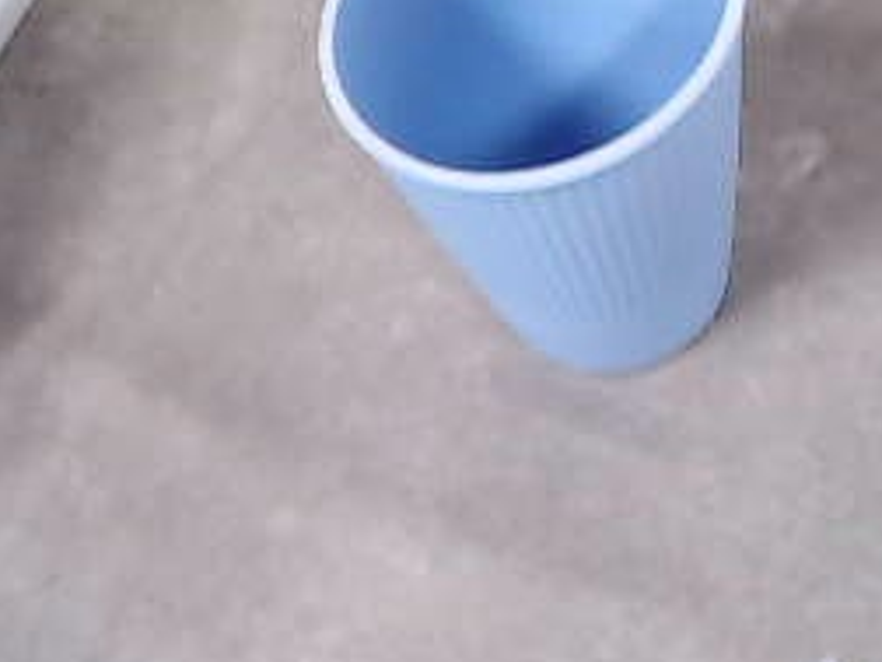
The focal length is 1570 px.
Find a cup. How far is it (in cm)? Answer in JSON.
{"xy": [533, 15], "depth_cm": 34.3}
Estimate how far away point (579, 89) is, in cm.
35.8
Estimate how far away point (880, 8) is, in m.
0.396
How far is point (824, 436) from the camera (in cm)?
35.8
